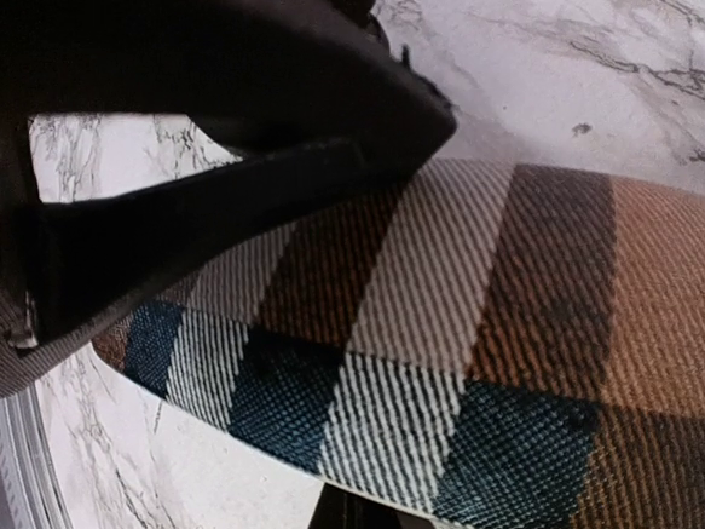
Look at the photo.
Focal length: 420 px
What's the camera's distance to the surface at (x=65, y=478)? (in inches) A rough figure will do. I'd say 7 inches.
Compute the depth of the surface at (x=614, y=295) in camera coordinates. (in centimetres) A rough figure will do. Looks like 4 centimetres.
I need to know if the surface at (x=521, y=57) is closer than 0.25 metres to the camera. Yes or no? Yes
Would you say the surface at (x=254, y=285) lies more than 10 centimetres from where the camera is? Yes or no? No
